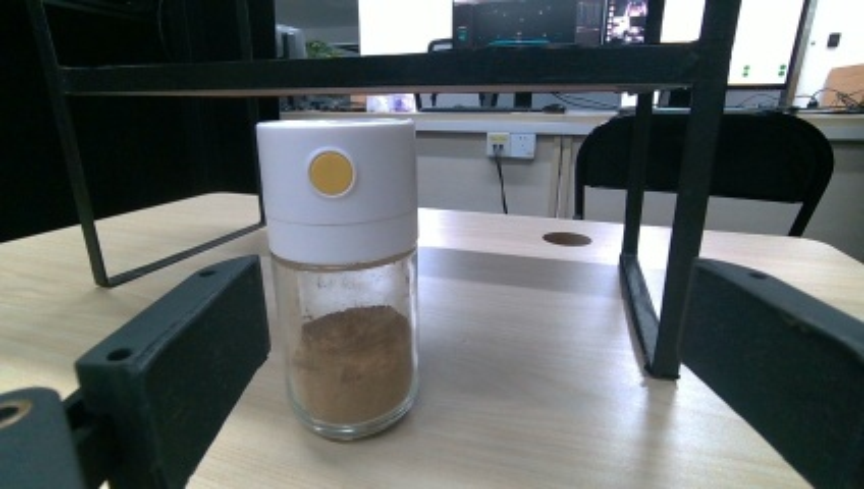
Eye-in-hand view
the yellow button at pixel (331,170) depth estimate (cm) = 17.8
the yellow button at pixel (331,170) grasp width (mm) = 17
